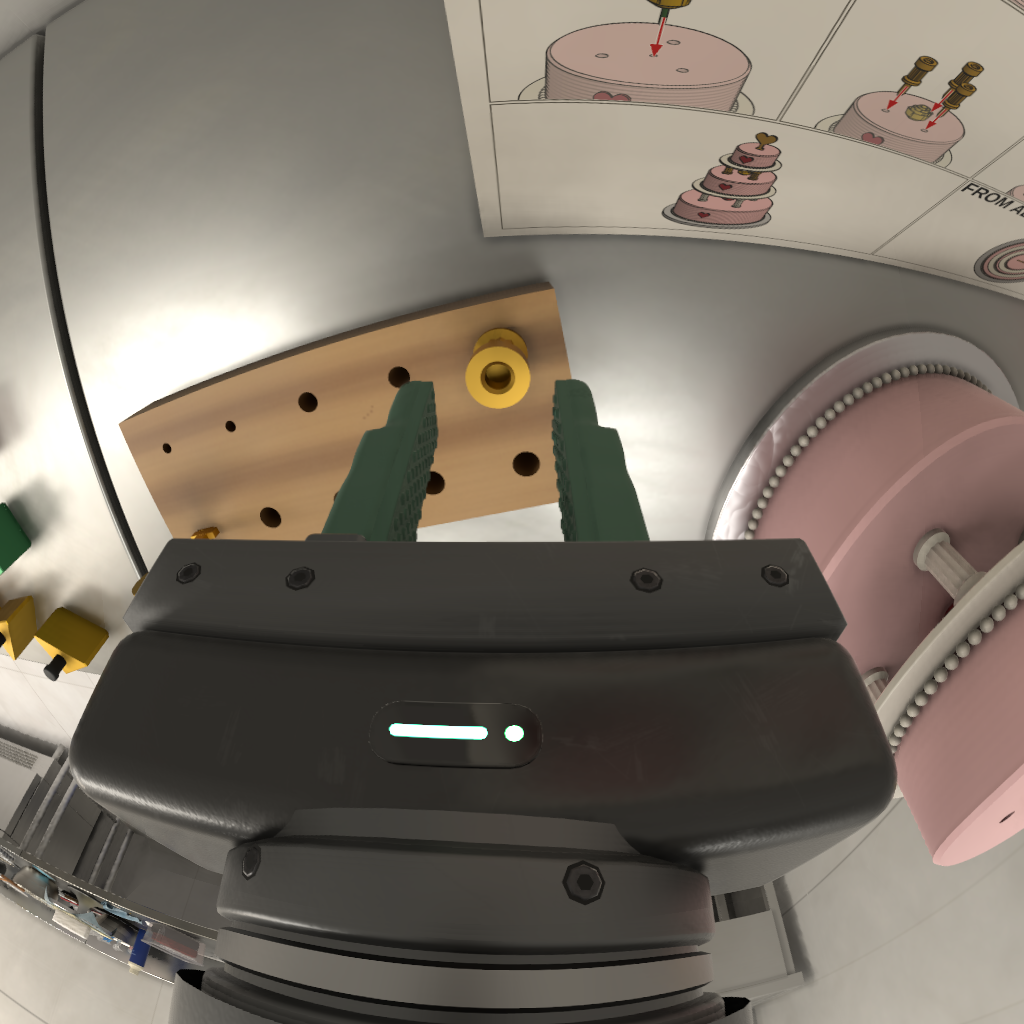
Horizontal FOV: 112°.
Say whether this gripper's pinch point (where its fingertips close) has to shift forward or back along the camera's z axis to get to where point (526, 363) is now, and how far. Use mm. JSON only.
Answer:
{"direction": "forward", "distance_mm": 27}

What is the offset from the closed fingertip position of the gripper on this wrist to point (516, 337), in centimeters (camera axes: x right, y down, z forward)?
(0.7, -4.3, 5.8)

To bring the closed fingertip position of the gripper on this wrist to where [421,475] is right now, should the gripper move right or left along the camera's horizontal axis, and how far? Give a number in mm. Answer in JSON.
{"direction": "left", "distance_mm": 18}

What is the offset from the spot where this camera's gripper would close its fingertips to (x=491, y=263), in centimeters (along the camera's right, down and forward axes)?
(-0.5, -9.1, 8.0)

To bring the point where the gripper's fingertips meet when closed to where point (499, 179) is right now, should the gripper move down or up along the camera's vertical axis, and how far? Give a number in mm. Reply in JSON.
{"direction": "up", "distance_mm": 100}

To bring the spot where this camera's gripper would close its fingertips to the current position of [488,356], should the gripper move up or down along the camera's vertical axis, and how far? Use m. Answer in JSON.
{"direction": "up", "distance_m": 0.025}

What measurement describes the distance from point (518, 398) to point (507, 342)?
0.022m

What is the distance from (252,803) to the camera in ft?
0.152

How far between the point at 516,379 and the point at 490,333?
0.132 ft

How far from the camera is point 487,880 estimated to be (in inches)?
1.39

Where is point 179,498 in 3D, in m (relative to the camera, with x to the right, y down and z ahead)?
(-0.194, -0.008, 0.264)

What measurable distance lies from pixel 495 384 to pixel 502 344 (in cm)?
1.7

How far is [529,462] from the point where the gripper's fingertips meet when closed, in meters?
0.112

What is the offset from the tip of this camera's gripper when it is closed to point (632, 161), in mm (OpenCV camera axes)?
(52, -102, 7)

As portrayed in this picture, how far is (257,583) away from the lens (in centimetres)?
7.2

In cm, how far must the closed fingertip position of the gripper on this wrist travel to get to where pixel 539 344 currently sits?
7.9

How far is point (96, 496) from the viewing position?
30.7 centimetres

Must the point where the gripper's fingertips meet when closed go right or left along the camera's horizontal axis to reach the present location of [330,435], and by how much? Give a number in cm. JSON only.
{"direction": "left", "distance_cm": 8.4}

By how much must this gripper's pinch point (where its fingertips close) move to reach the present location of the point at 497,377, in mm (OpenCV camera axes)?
(0, -20, 41)

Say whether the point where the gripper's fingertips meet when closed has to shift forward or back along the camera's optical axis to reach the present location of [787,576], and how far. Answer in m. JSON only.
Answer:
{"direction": "back", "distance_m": 0.088}
